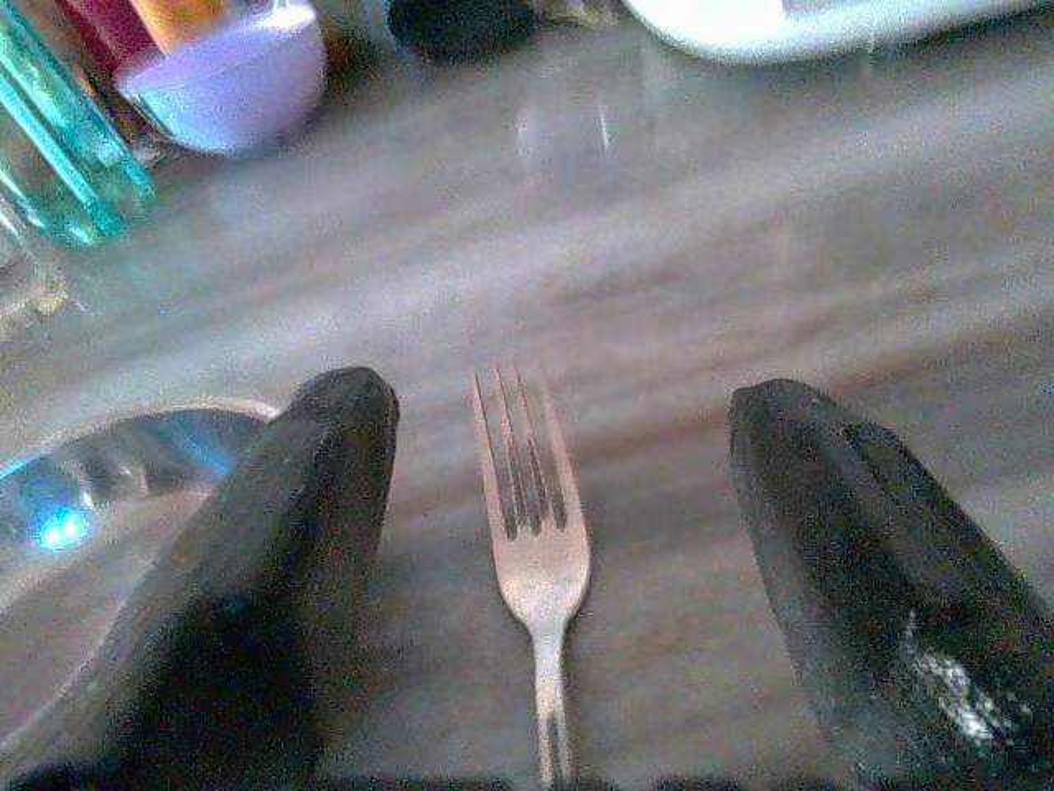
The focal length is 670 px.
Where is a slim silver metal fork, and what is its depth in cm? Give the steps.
Location: (537, 544)
Edges: (498, 579), (589, 567)
Apparent span = √((589 - 498)² + (579 - 567)²) = 92 px
Real span ≈ 1.9 cm
Depth = focal length · real span / apparent span = 670 · 1.9 / 92 = 13.8 cm
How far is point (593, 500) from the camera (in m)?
0.15
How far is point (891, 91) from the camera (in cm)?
26.0
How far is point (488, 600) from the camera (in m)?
0.14
